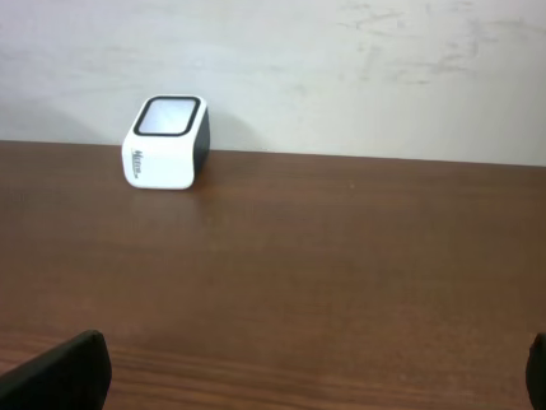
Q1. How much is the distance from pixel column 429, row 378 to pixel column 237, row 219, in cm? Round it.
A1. 27

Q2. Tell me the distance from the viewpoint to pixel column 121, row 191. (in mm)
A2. 549

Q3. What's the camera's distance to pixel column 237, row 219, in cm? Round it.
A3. 48

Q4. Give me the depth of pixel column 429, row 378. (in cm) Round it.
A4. 28

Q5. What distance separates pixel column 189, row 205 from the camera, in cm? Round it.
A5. 51

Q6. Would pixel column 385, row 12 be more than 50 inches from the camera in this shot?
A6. no

